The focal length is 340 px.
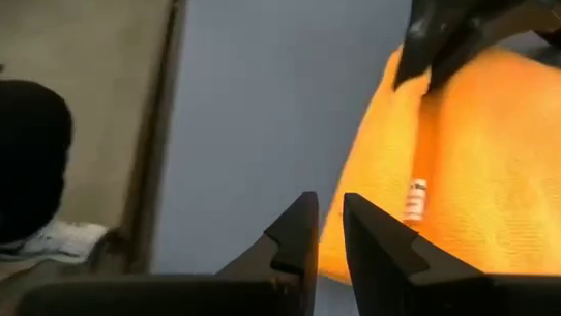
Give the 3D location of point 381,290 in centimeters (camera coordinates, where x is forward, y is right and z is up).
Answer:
(7.1, 2.1, -2.8)

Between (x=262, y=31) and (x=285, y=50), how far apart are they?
31 mm

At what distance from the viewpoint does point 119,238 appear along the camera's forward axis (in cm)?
17.6

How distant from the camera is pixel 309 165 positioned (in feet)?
0.63

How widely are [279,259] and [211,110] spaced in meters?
0.17

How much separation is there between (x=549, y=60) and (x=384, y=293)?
239 millimetres

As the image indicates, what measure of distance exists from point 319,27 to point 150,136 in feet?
0.50

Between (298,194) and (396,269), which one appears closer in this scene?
(396,269)

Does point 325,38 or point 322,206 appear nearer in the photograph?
point 322,206

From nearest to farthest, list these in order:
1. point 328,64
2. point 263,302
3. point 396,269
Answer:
point 263,302 → point 396,269 → point 328,64

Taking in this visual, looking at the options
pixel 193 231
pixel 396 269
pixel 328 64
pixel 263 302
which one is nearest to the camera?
pixel 263 302

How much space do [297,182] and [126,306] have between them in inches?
5.99

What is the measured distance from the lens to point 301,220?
0.08 m

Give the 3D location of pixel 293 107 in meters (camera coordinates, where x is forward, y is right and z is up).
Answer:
(0.219, 0.009, 0.033)

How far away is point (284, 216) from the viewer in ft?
0.28

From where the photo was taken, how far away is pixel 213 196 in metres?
0.18

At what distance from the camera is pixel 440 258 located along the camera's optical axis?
6.3 cm

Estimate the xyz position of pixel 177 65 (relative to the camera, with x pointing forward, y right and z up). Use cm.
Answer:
(25.2, -7.6, 6.9)

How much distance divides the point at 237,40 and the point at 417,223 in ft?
0.64

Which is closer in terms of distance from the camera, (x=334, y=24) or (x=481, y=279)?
(x=481, y=279)

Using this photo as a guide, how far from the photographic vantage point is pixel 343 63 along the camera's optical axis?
23.8cm

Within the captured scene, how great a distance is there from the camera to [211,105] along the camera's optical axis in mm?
225

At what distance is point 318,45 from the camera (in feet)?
0.83
